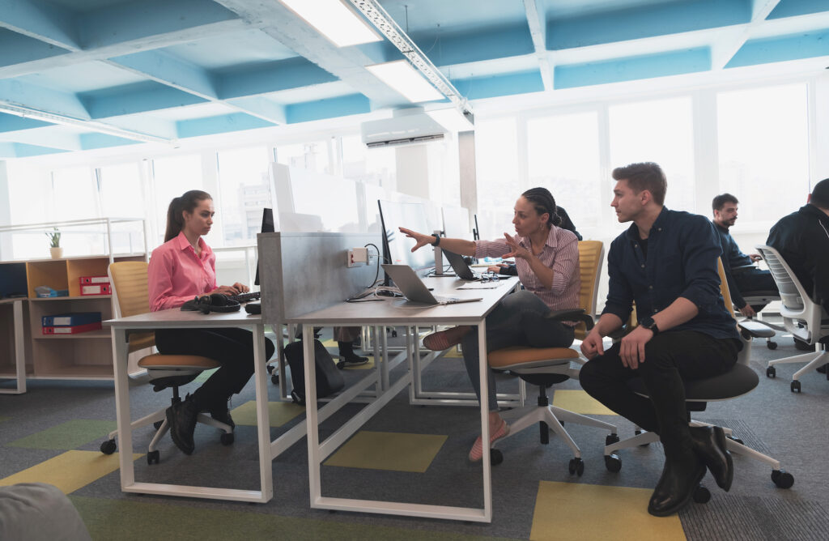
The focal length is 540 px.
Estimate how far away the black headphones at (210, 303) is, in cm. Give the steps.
Opposite edges: (180, 307), (240, 304)
Real size: about 24.4 cm
Size in pixels = sqrt((240 - 180)^2 + (307 - 304)^2) = 60 px
Depth = focal length * real size / size in pixels = 540 * 24.4 / 60 = 219.6 cm
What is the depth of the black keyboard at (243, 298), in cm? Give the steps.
Opposite edges: (232, 299), (260, 294)
Real size: about 13.3 cm
Size in pixels = sqrt((260 - 232)^2 + (299 - 294)^2) = 28 px
Depth = focal length * real size / size in pixels = 540 * 13.3 / 28 = 256.5 cm
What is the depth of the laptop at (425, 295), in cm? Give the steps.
Opposite edges: (384, 264), (469, 302)
Real size: about 36.2 cm
Size in pixels = sqrt((469 - 384)^2 + (302 - 264)^2) = 93 px
Depth = focal length * real size / size in pixels = 540 * 36.2 / 93 = 210.2 cm
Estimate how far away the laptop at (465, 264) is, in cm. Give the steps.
Opposite edges: (443, 255), (516, 271)
Real size: about 44.5 cm
Size in pixels = sqrt((516 - 443)^2 + (271 - 255)^2) = 75 px
Depth = focal length * real size / size in pixels = 540 * 44.5 / 75 = 320.4 cm
